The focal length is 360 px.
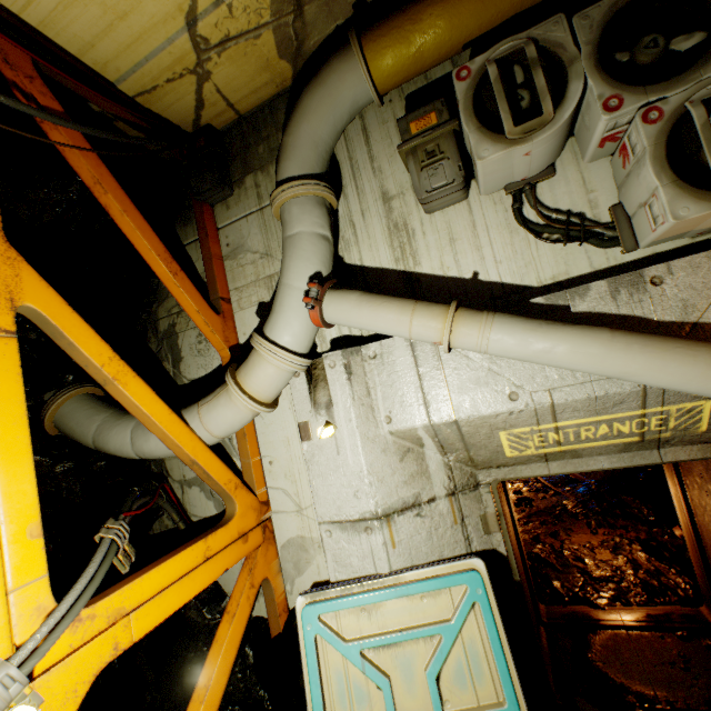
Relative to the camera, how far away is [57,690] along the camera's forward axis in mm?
2104

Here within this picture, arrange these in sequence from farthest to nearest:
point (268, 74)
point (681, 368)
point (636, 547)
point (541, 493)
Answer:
point (541, 493)
point (636, 547)
point (268, 74)
point (681, 368)

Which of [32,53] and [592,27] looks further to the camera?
[32,53]

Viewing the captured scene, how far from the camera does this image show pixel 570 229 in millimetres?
2986

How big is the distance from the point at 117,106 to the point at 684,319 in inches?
203

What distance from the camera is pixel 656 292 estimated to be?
8.42 feet

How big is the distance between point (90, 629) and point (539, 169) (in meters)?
4.75

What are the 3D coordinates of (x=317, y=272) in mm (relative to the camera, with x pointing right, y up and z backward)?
(-354, 764, -3281)

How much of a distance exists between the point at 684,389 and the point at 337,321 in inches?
100

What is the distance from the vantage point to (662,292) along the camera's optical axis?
255cm

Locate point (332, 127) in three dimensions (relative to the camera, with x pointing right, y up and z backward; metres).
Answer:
(-0.21, 2.14, -3.34)

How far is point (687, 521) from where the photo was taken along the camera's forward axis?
13.7 feet

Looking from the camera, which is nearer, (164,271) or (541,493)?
(164,271)

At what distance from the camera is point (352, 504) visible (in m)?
3.31

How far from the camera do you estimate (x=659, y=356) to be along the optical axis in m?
2.27

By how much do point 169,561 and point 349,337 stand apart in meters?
2.54

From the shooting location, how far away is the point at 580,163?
9.86 feet

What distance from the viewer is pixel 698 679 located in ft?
11.7

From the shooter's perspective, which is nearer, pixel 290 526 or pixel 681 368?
pixel 681 368

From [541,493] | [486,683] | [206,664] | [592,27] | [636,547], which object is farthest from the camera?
[541,493]

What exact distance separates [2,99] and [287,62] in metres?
2.51

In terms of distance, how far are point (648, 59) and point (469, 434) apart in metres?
2.99

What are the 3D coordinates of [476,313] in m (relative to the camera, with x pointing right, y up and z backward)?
(0.94, 0.32, -2.77)
